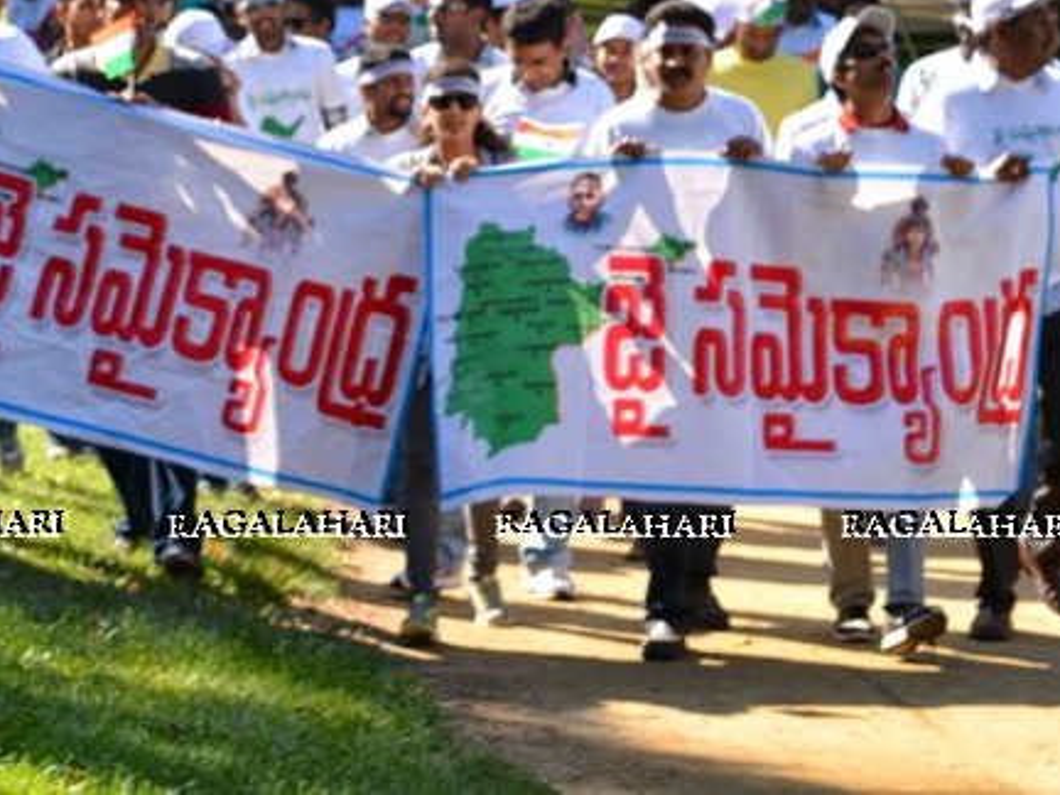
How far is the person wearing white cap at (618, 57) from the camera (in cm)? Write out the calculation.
Opposite edges: (625, 13), (616, 101)
Actual span ≈ 36.9 cm
Apparent span = √((625 − 616)² + (101 − 13)²) = 88 px
Focal length ≈ 3260 px
Distance = focal length × actual span ÷ apparent span = 3260 × 36.9 ÷ 88 = 1367.0 cm
